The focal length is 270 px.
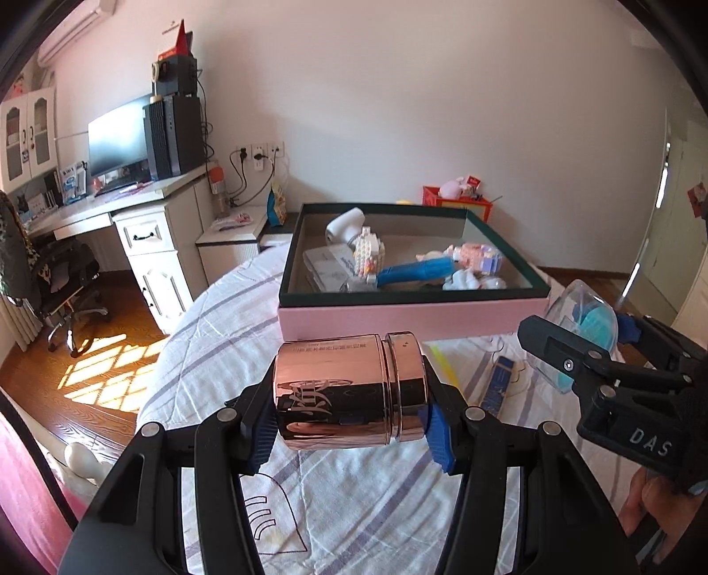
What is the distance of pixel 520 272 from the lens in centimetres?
29.0

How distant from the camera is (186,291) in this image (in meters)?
1.030

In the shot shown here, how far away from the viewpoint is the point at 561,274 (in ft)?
5.762

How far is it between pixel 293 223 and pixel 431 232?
962mm

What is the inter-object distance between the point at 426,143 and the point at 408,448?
1432 mm

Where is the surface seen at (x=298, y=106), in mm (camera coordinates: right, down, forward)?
(-240, -898, 1092)

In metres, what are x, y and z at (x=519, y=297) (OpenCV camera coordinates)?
(0.173, 0.006, 0.237)

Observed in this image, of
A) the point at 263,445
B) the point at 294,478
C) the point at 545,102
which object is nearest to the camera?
the point at 263,445

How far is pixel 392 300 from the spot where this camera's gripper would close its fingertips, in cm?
10.8

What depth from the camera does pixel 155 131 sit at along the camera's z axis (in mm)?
776

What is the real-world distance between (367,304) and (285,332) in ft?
0.255

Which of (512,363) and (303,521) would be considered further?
(512,363)

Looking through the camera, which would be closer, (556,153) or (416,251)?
(416,251)

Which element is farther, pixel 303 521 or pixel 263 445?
pixel 303 521

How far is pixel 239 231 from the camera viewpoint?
3.649ft

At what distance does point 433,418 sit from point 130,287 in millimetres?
2105

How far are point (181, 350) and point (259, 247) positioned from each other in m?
0.940

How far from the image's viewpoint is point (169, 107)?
0.739 metres

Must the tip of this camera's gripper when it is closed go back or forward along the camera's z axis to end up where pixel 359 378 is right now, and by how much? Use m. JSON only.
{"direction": "back", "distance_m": 0.044}

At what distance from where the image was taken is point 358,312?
0.760ft

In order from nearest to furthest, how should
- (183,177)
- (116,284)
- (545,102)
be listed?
(183,177), (545,102), (116,284)

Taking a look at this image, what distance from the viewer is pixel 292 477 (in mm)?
148

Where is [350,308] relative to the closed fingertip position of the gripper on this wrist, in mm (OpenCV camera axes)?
(2, -20, 98)

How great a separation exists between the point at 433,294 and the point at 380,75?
1.323m

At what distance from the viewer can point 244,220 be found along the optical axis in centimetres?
113.8

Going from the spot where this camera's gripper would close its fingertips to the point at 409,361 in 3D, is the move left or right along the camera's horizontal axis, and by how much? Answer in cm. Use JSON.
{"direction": "right", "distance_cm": 2.1}

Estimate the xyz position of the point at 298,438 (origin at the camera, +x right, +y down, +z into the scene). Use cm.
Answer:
(-1.7, 5.2, 8.6)
